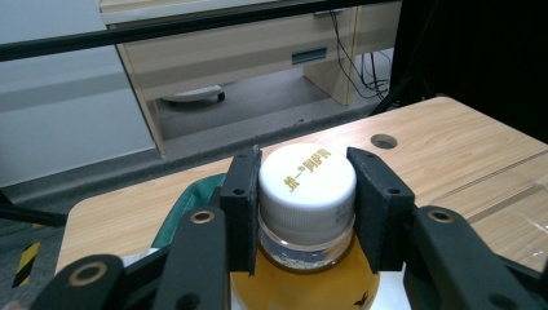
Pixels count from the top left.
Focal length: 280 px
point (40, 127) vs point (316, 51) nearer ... Point (40, 127)
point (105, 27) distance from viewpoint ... 1.10 m
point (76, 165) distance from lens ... 1.35 m
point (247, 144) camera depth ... 1.54 m
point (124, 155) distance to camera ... 1.42 m
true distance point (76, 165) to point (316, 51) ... 1.36 m
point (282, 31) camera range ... 1.40 m
